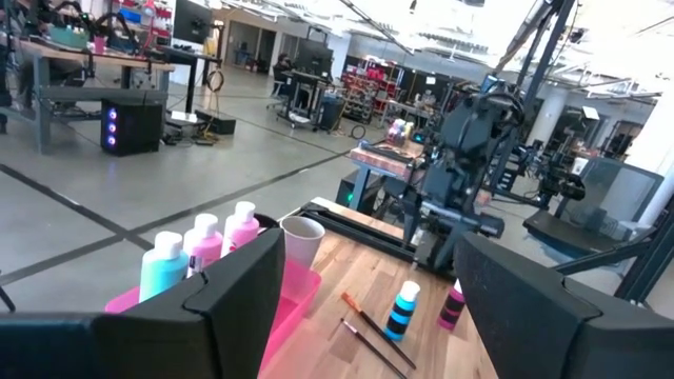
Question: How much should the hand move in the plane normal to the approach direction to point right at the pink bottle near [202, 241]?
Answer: Left 18.9 cm, down 15.6 cm

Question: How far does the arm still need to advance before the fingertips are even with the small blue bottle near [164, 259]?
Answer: 23.9 cm

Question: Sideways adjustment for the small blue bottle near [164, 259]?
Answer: Left 20.9 cm

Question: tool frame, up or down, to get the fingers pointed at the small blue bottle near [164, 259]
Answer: Down

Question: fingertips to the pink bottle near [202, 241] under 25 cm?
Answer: No

